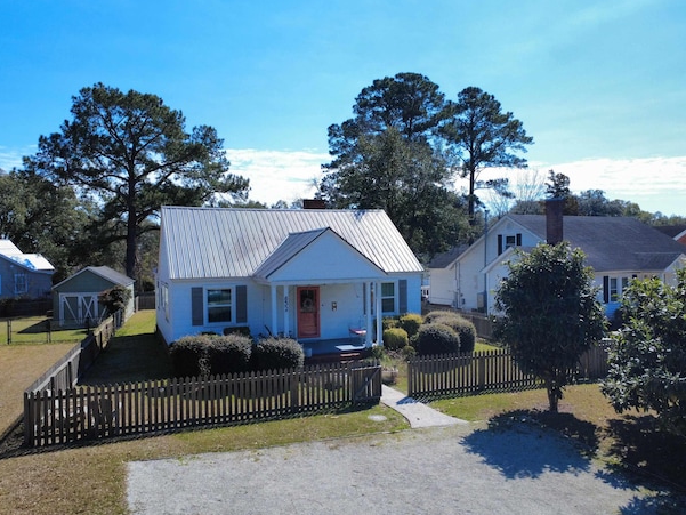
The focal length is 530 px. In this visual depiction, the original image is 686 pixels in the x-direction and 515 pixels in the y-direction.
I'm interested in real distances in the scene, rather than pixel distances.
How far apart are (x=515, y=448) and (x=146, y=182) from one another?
138 feet

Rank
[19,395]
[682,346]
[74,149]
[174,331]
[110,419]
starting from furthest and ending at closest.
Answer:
1. [74,149]
2. [174,331]
3. [19,395]
4. [110,419]
5. [682,346]

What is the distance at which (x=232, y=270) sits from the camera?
20.4 metres

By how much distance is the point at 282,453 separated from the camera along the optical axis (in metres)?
9.90

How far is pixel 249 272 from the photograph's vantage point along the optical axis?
20.5m

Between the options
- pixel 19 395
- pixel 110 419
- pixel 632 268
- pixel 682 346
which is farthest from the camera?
pixel 632 268

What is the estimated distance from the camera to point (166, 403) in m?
12.7

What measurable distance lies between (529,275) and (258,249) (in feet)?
40.7

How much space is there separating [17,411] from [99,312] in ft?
72.7

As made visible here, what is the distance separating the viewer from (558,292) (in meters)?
12.5

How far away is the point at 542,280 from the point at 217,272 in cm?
1221

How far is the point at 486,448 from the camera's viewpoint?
10236 mm

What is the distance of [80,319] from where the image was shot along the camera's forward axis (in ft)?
110

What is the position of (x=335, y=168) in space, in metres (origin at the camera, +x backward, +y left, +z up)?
(-48.55, 0.74, 8.20)

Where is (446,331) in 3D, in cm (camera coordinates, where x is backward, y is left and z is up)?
(-1893, -374, -267)

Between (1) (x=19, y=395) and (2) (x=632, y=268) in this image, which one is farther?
(2) (x=632, y=268)

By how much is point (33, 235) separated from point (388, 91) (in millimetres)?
39974

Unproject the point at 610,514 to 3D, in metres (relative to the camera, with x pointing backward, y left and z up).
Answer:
(-7.51, -3.81, -3.67)

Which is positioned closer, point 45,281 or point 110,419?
point 110,419

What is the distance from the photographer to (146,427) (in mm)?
11346

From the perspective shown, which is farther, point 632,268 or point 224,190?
point 224,190

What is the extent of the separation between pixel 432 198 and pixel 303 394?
29786 millimetres

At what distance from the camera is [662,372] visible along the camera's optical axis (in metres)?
8.70
